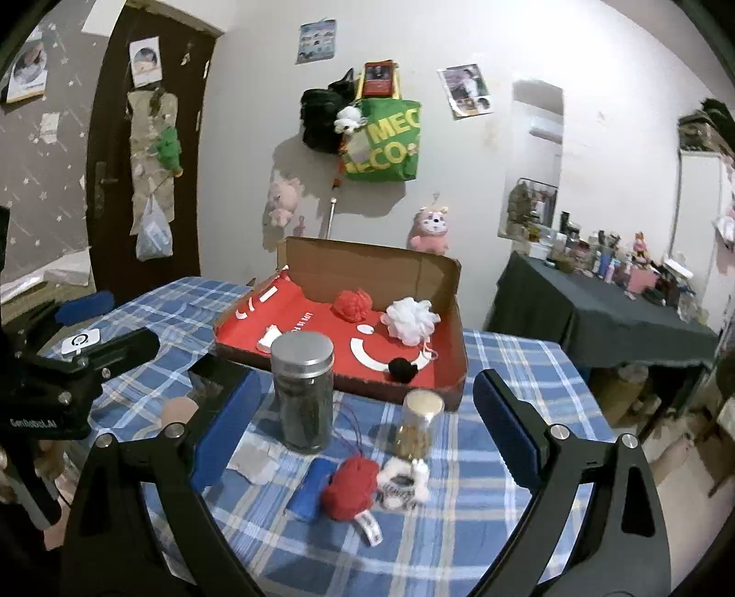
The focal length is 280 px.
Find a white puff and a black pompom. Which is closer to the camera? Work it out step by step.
White puff: pixel (410, 319), depth ≈ 48.4 cm
Black pompom: pixel (401, 368), depth ≈ 38.3 cm
Compare the depths: 38.3 < 48.4
Answer: black pompom
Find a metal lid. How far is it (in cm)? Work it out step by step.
Location: (303, 350)
Endpoints: (270, 354), (333, 354)
Size in pixels = 333 − 270 = 63 px
Real size ≈ 5.4 cm
Depth = focal length × real size / size in pixels = 280 × 5.4 / 63 = 24.0 cm
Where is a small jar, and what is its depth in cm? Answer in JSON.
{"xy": [420, 425], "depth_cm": 24.7}
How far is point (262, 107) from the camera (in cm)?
125.3
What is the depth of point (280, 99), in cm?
122.5
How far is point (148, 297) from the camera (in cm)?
54.4
